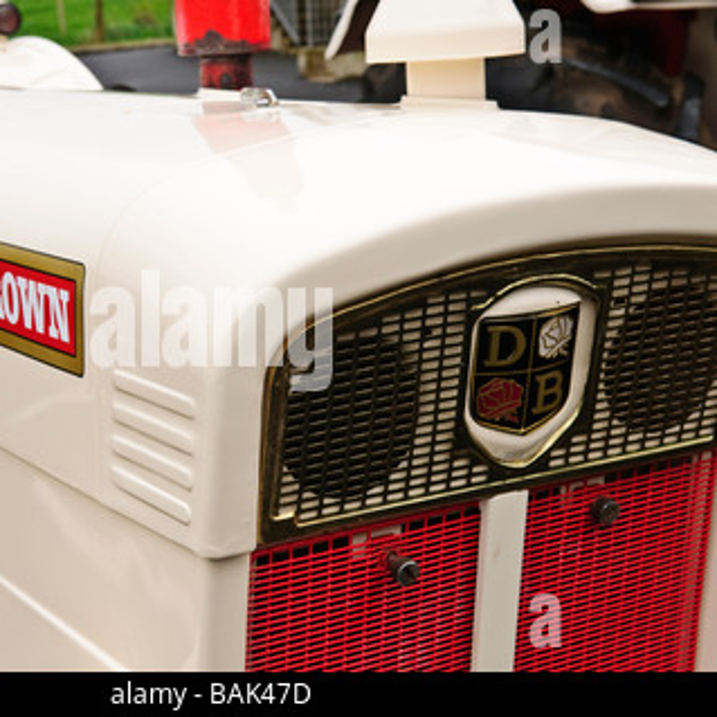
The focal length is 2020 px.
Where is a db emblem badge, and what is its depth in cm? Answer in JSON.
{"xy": [529, 369], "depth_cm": 137.6}
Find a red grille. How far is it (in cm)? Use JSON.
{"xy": [367, 598], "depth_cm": 141.7}
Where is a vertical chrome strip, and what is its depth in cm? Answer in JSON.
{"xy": [500, 581], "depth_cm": 144.8}
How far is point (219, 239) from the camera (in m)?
1.287
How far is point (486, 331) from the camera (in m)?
1.355
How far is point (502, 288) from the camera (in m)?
1.347
